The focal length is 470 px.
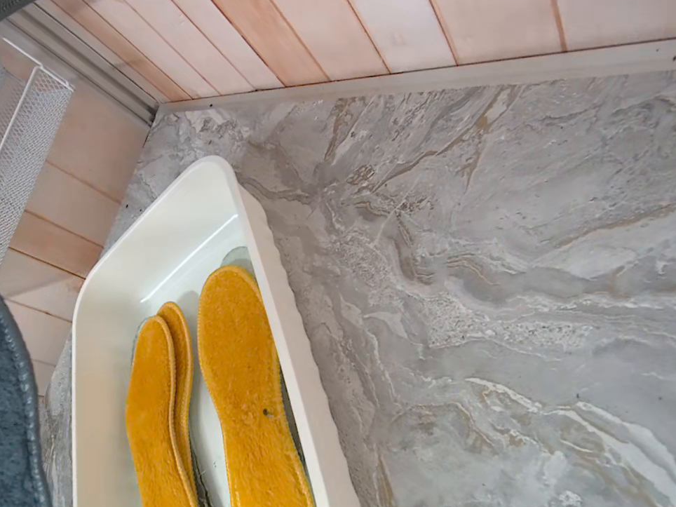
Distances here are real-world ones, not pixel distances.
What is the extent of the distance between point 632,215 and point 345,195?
0.197m

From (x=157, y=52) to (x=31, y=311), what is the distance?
38.5cm

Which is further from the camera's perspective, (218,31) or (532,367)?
(218,31)

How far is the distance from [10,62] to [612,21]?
0.592 m

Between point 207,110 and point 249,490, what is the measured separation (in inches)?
17.16

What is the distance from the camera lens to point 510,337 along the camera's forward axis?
0.303 m

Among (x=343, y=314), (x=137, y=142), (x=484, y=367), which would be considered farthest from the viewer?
(x=137, y=142)

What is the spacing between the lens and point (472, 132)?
0.370 meters

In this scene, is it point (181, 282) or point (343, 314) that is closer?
point (343, 314)

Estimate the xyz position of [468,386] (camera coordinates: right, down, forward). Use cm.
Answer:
(7.7, 7.8, 30.4)

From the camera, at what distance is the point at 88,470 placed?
37.0 cm

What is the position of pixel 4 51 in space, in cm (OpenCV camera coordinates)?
(-39.3, -22.3, 51.5)

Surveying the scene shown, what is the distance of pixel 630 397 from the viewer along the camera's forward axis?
263 mm

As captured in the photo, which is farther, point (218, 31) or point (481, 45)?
point (218, 31)

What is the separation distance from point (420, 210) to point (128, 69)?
1.636 feet

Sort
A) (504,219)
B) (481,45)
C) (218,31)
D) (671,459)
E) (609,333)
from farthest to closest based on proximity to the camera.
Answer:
(218,31), (481,45), (504,219), (609,333), (671,459)

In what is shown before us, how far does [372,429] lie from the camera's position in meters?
0.324

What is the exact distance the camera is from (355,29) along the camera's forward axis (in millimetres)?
433

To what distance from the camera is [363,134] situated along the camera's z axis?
0.428 meters

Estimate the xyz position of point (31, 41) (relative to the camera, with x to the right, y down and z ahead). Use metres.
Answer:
(-0.380, -0.246, 0.549)

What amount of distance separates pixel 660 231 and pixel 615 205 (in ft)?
0.085

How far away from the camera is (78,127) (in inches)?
25.17

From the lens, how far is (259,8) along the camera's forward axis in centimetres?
45.0
